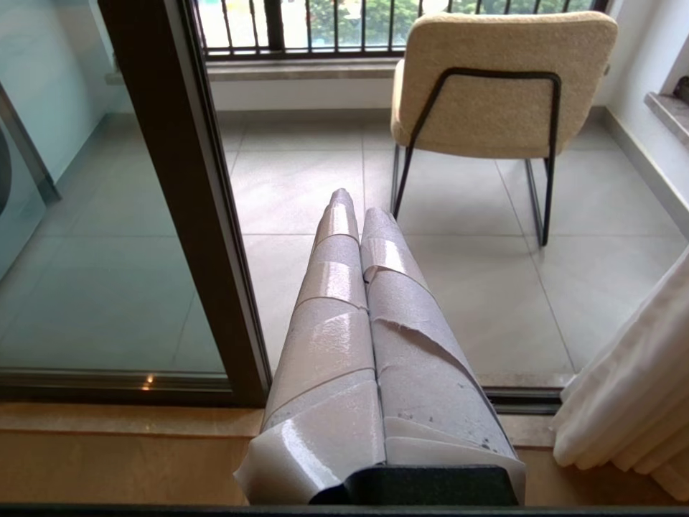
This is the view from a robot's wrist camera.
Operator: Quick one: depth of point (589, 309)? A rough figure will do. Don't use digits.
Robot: one thousand five hundred sixty-eight millimetres
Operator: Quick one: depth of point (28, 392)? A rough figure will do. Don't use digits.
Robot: one thousand two hundred thirty-one millimetres
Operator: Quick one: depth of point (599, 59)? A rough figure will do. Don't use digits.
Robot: one thousand one hundred twenty-one millimetres
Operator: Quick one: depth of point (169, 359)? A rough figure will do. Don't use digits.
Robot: one thousand one hundred fifty-eight millimetres
